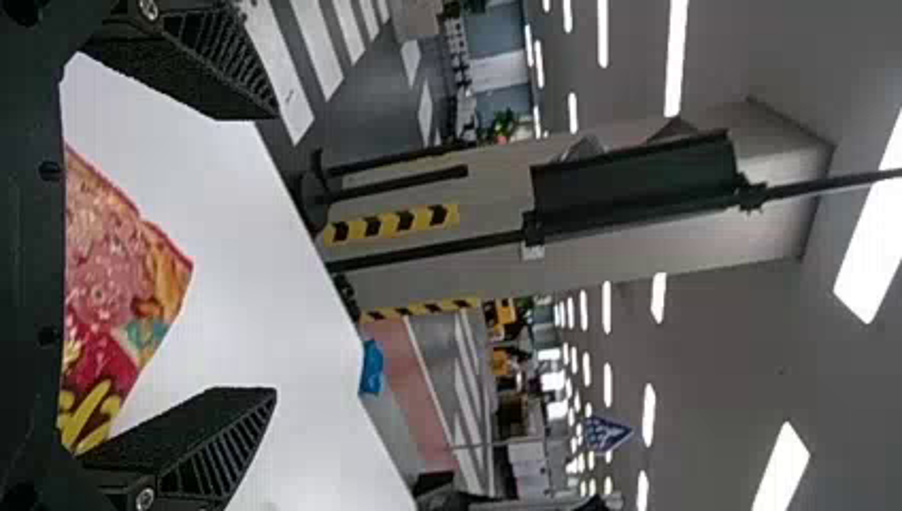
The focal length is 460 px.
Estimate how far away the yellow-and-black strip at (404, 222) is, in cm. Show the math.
Real size ~ 77.1 cm
Edges: (325, 237), (459, 212)
Apparent size = sqrt((459 - 325)**2 + (237 - 212)**2) = 136 px
Distance = focal length * real size / apparent size = 460 * 77.1 / 136 = 260.8 cm
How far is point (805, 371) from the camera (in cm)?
284.7
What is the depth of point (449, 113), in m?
11.597
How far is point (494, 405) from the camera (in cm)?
1082.3
